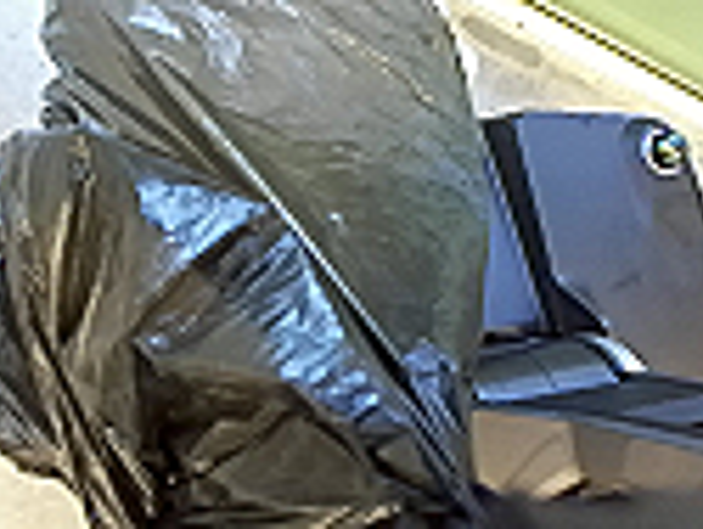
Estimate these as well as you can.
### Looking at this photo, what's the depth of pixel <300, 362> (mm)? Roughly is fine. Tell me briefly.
128 mm from the camera.

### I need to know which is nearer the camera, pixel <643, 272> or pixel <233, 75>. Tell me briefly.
Pixel <233, 75> is in front.

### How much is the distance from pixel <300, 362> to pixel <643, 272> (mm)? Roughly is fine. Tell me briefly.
I'd say 528 mm.

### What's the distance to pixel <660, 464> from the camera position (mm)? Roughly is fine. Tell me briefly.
Looks like 254 mm.

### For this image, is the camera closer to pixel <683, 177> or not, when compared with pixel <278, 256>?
no

